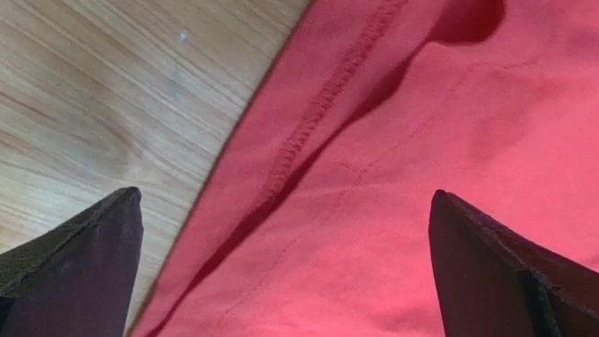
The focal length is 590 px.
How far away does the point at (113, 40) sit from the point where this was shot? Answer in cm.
13.5 centimetres
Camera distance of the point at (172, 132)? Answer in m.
0.155 metres
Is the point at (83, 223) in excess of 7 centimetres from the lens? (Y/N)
Y
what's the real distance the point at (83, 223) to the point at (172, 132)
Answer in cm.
4.6 centimetres
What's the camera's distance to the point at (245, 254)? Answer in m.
0.188 metres
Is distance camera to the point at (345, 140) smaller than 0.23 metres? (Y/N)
Y
